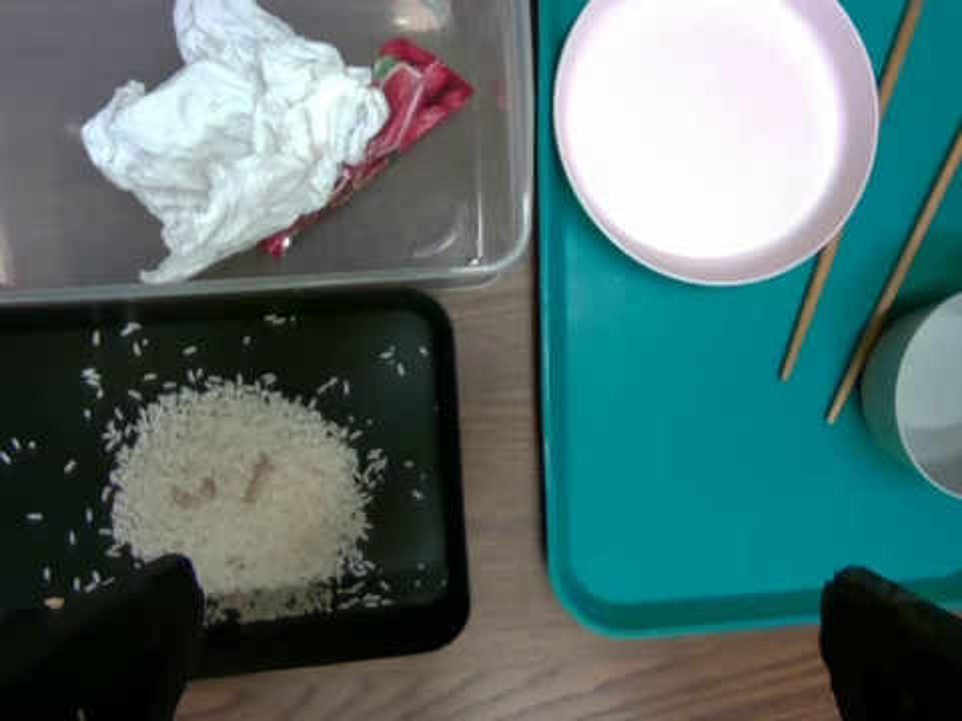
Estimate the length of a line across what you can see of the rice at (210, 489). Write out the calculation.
True size ≈ 13.5 cm
Endpoints: (123, 446), (351, 560)
Size in pixels = √((351 − 123)² + (560 − 446)²) = 255 px
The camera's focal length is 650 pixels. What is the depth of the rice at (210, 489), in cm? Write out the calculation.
Depth = focal length × true size ÷ size in pixels = 650 × 13.5 ÷ 255 = 34.4 cm
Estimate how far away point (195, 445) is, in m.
0.35
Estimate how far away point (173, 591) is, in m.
0.09
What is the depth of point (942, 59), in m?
0.39
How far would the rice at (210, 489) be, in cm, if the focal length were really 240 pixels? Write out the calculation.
Depth = focal length × true size ÷ size in pixels = 240 × 13.5 ÷ 255 = 12.7 cm
